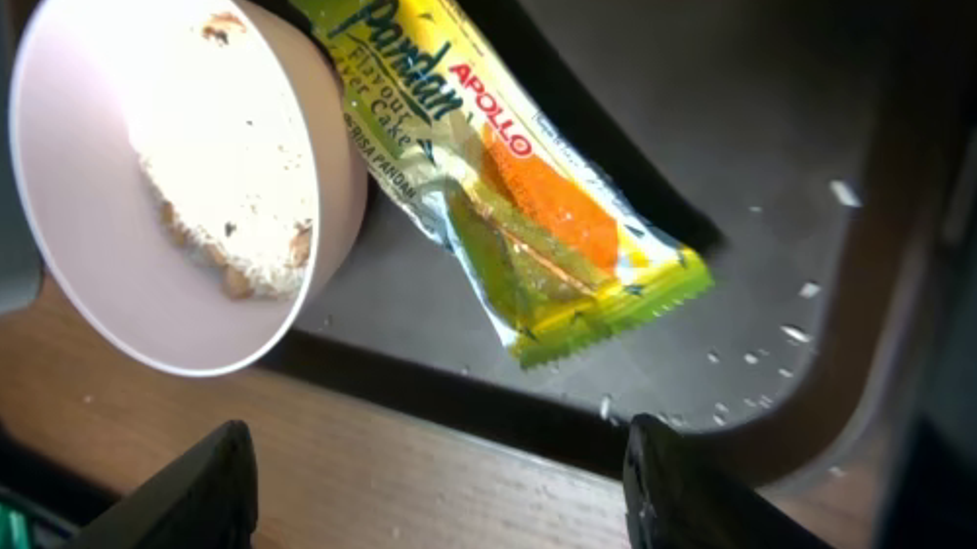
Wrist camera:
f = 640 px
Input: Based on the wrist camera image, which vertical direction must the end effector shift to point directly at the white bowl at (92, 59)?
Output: Up.
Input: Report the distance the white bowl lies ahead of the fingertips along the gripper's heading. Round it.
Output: About 13 centimeters.
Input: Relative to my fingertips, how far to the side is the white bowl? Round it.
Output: Left 11 centimeters.
